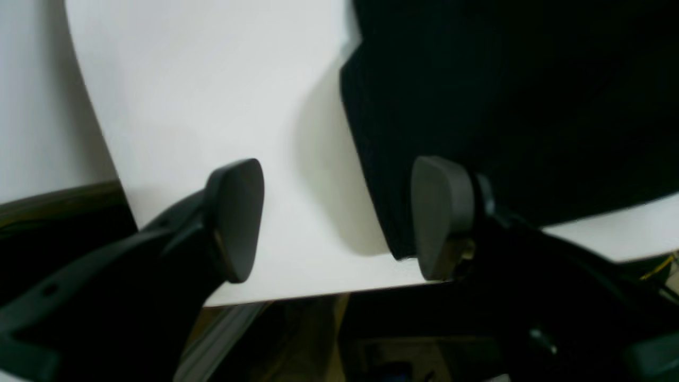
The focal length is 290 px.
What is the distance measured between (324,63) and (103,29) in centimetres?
20.0

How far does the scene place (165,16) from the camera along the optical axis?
0.726 feet

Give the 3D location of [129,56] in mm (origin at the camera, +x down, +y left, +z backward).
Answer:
(-116, 181, -239)

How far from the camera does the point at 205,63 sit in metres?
0.222

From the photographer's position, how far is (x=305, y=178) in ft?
0.728

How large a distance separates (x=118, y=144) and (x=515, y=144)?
33.7 cm

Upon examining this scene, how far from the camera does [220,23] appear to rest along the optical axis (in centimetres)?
21.0

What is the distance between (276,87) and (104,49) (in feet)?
0.548

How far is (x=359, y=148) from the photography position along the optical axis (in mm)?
207

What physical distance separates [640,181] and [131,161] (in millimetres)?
393

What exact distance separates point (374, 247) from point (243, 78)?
0.162 metres

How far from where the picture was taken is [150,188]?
27.1cm

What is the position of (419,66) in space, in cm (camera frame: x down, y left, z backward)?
(-8.4, -4.9, -18.8)

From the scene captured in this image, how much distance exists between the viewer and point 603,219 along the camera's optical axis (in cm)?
18.2

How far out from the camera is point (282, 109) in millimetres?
213

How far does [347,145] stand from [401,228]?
7.3cm

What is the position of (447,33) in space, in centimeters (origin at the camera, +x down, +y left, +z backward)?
(-10.0, -6.4, -17.9)

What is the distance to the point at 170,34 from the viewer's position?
224 mm
